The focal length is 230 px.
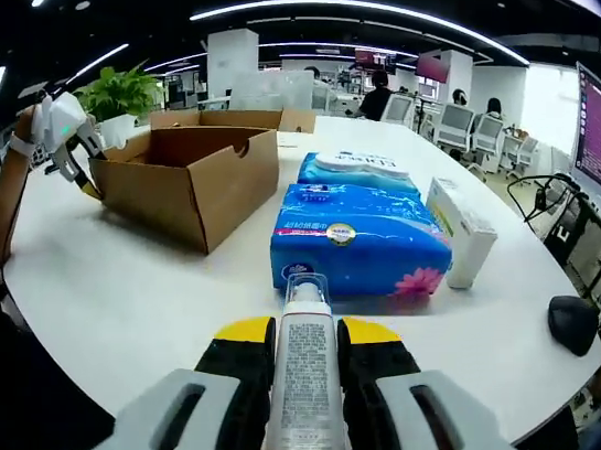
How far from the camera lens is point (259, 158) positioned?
26.4 cm

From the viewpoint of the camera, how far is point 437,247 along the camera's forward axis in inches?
5.75

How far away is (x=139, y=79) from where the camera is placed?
22.34 inches

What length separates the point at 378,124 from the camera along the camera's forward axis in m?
0.93

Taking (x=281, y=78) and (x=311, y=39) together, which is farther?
(x=311, y=39)

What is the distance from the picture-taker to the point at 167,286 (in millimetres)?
179

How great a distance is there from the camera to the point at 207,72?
447.6cm

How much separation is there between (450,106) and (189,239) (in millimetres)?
2843

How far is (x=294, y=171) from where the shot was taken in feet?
1.33

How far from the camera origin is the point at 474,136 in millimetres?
2237

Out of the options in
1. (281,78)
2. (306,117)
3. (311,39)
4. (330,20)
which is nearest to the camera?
(306,117)

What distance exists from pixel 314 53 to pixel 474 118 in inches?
177.71

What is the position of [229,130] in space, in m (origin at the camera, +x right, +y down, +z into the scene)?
(-0.104, -0.138, 0.311)

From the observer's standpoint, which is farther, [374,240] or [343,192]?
[343,192]

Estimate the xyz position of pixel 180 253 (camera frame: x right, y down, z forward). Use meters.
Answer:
(-0.124, 0.030, 0.217)

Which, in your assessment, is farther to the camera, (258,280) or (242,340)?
(258,280)

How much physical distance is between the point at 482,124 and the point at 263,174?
11.033ft

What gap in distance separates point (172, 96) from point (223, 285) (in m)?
6.43

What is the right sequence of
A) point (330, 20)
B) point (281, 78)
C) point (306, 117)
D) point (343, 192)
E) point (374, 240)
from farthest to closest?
1. point (330, 20)
2. point (281, 78)
3. point (306, 117)
4. point (343, 192)
5. point (374, 240)

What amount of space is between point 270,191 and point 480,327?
29.4 cm

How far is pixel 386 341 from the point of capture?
8.3 centimetres

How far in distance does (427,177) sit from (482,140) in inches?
123.94

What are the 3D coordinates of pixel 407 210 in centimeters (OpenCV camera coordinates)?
(9.1, -1.2, 18.2)
